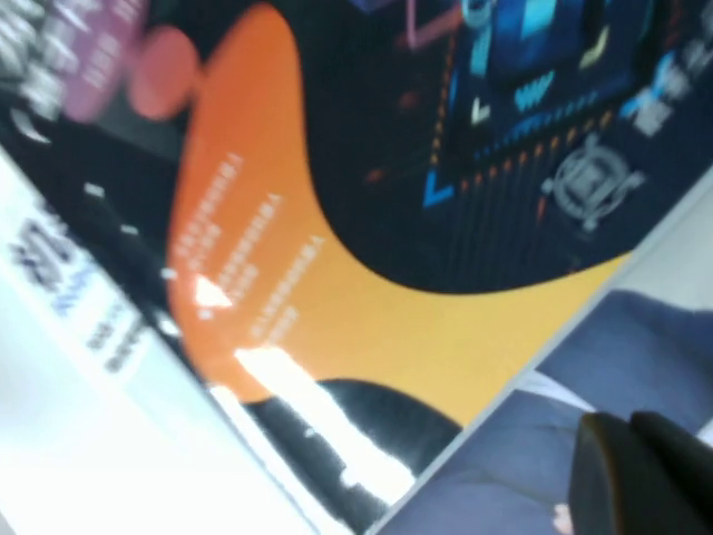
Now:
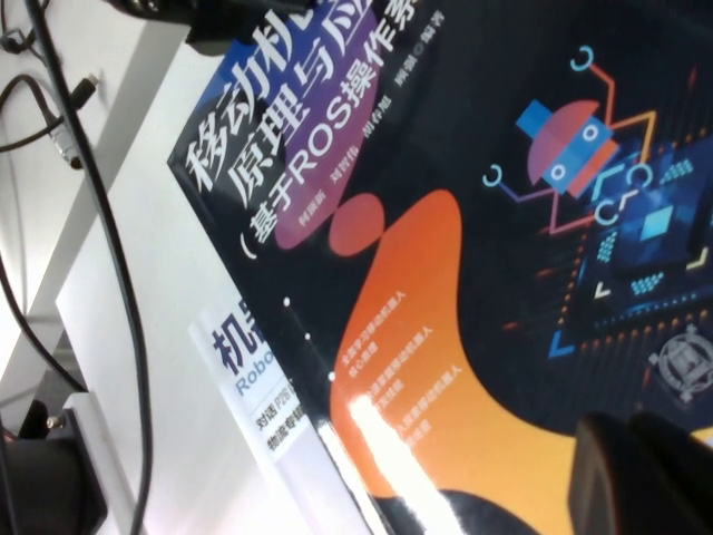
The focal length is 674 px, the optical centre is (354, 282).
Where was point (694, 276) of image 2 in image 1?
[591, 72]
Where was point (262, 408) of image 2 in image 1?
[93, 327]
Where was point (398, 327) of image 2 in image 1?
[239, 199]
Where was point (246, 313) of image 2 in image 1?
[54, 217]
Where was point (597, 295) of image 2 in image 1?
[475, 117]
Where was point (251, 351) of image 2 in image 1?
[67, 261]
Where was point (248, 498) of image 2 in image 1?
[102, 429]
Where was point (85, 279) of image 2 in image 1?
out of view
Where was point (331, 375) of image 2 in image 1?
[166, 271]
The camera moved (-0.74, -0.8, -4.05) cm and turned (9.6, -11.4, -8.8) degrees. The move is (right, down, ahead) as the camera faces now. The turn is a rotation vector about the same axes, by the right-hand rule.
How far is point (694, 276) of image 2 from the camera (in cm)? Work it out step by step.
Same point in image 1: (591, 72)
Lens distortion: small
With the camera's turn undone = (591, 72) rotated by (-9.6, 11.4, 8.8) degrees = (767, 227)
Parallax in x = 767 − 694 = 73 px
Pixels from centre = 767 − 354 = 413 px
Depth = (focal length × move right − pixels from centre × move ahead) / parallax = (674 × (-0.74) − 413 × (-4.05)) / 73 = (-498.76 − (-1672.65)) / 73 = 1173.89 / 73 = 16.1 cm
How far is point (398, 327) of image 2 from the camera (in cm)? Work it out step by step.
Same point in image 1: (239, 199)
Lens distortion: small
With the camera's turn undone = (239, 199) rotated by (-9.6, 11.4, 8.8) degrees = (379, 307)
Parallax in y = 307 − 327 = -20 px
Pixels from centre = 307 − 282 = 25 px
Depth = (focal length × move down − pixels from centre × move ahead) / parallax = (674 × (-0.8) − 25 × (-4.05)) / (-20) = (-539.2 − (-101.25)) / (-20) = -437.95 / (-20) = 21.9 cm
